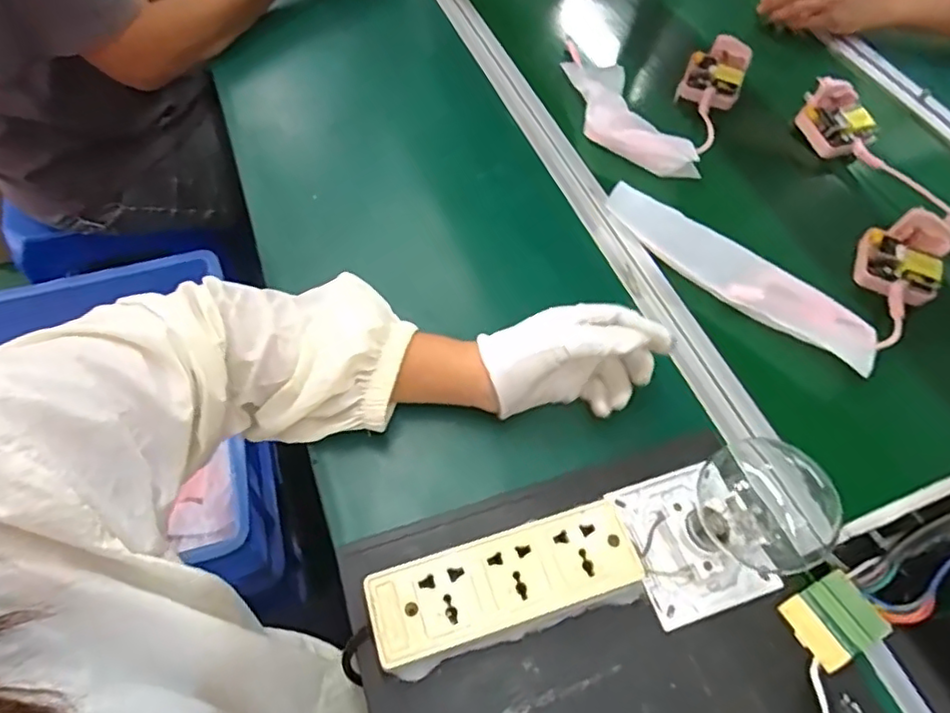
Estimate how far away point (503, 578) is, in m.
0.370
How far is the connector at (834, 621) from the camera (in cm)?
37.8
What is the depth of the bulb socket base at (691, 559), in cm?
40.4
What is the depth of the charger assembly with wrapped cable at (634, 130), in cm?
68.6
